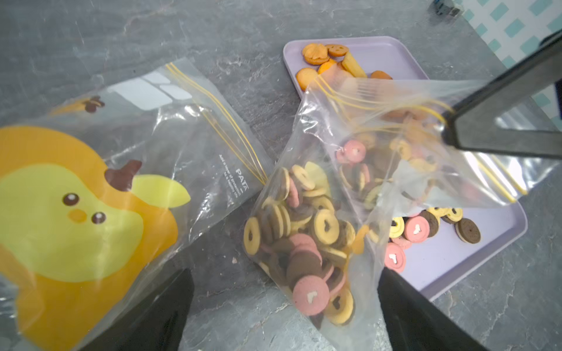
the lilac tray near (450, 261) distance along gripper axis	0.095 m
the lilac tray near (450, 261) lateral offset from jaws	0.193 m right
